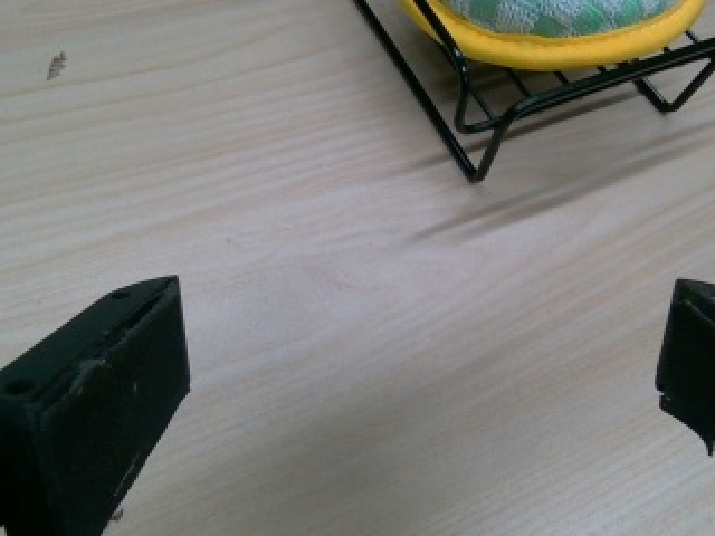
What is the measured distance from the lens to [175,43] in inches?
8.69

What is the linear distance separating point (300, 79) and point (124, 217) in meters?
0.095

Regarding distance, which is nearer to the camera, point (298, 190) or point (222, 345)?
point (222, 345)

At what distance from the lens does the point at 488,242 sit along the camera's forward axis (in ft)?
0.606

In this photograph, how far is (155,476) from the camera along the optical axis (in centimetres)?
14.5

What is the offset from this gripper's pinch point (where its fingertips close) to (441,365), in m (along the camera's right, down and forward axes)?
(0.014, 0.025, 0.051)

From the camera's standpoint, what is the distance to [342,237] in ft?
0.599

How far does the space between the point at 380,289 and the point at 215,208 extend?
7.0cm

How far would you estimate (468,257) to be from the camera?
18.1 cm

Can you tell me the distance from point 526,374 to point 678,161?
0.126 m

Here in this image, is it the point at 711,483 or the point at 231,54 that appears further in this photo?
the point at 231,54

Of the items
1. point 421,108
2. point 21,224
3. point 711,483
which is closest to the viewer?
point 711,483

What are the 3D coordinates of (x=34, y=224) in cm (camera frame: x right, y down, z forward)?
(-11.6, -1.6, 17.9)

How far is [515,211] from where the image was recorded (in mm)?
191

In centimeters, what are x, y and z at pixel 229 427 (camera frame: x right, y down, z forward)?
(-4.0, 5.0, 15.2)

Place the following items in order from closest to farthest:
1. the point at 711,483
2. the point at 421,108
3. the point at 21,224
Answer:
the point at 711,483 < the point at 21,224 < the point at 421,108

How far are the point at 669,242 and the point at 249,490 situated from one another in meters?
0.181

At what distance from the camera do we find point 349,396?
0.158 meters

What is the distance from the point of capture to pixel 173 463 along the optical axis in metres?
0.147

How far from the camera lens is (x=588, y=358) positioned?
0.547ft

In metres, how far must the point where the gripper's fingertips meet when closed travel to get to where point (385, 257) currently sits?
0.068

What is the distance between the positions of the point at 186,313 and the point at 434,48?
165 mm

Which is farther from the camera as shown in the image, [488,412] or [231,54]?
[231,54]

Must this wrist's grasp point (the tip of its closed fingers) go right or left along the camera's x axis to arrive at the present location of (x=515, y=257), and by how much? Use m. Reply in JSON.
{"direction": "right", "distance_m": 0.046}

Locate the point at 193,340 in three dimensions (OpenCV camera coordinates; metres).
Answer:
(-0.054, 0.024, 0.163)

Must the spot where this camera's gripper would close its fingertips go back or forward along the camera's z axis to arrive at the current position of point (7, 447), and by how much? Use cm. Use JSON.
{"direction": "back", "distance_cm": 5.6}
